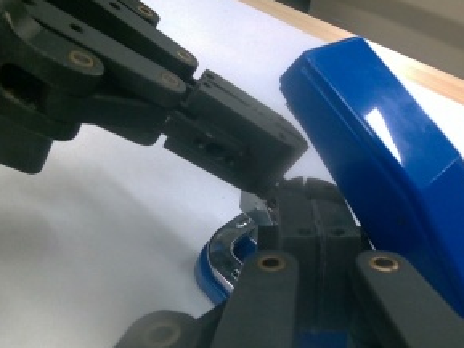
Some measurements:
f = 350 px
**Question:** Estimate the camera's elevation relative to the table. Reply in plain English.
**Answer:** The camera is at 12.5 cm.

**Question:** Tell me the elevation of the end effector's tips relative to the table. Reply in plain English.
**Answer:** I'd estimate 4.3 cm.

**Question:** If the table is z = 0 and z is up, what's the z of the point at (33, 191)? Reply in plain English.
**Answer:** Its height is 0.0 cm.

